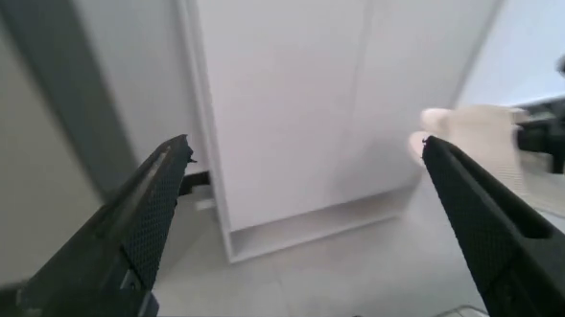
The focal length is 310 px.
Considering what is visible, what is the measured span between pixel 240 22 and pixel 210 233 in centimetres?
55.9

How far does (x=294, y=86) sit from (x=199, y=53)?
0.569 feet

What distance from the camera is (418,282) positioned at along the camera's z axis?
2.404ft

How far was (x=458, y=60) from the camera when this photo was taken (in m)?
0.653

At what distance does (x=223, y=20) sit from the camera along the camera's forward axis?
0.443 m

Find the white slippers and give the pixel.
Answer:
[476, 138]

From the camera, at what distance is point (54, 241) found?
59.3cm

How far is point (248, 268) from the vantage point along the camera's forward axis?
0.756 metres

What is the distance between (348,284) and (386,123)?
1.261ft

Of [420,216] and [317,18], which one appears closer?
[317,18]

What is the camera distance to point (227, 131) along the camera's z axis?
56.6 cm

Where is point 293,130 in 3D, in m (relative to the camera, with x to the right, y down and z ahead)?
(0.021, -0.055, 0.616)

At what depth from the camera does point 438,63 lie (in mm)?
641

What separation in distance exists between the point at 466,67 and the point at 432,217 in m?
0.406

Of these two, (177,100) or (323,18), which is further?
(177,100)

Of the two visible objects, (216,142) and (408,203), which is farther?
(408,203)

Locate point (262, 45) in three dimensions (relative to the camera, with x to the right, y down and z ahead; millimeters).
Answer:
(-31, -176, 485)

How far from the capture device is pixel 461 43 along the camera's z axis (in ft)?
2.043
